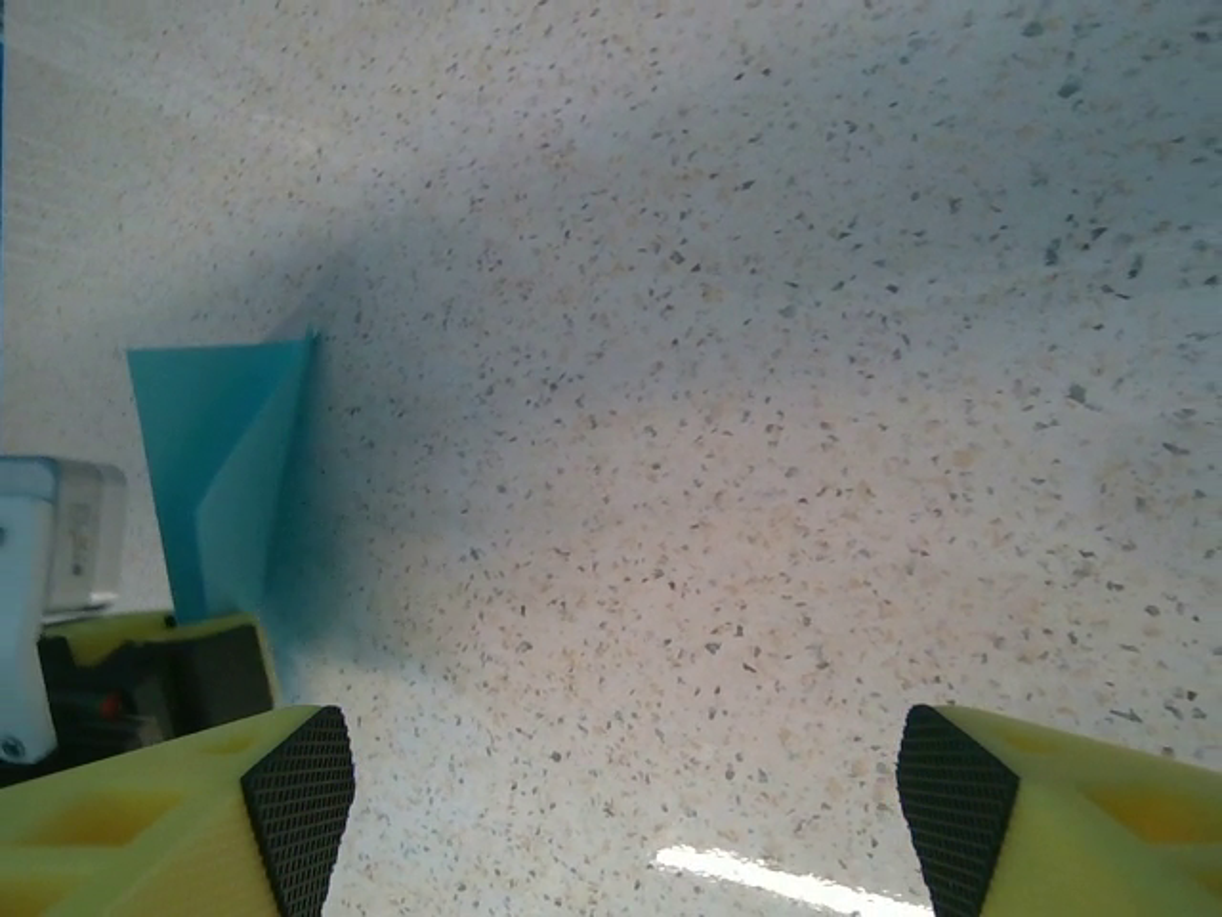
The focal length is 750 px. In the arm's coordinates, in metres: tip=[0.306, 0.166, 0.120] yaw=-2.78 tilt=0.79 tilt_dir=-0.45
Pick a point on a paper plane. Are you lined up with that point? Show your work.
Paper plane: at (220, 478)
Going straight down, the gripper lands at: (886, 634)
Offset right in the picture: about -0.238 m
Offset up in the picture: about 0.048 m
Picture right, in the arm's axes = (cos(yaw), sin(yaw)) = (cos(-2.78), sin(-2.78)) = (-0.935, -0.354)
Picture up, in the arm's axes = (-sin(yaw), cos(yaw)) = (0.354, -0.935)
Move = offset right * picture right + offset up * picture up = -0.238 * (-0.935, -0.354) + 0.048 * (0.354, -0.935) = (0.240, 0.039) m
Target = tip + move = (0.306, 0.166) + (0.240, 0.039) = (0.546, 0.205) m
Distance to move = sqrt(0.240^2 + 0.039^2) = 0.243 m
Lined up (within 0.02 m)? 0.243 >= 0.02, so no
